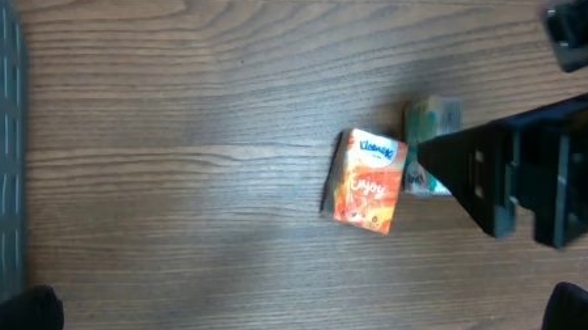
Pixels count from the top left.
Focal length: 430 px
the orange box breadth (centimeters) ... 6
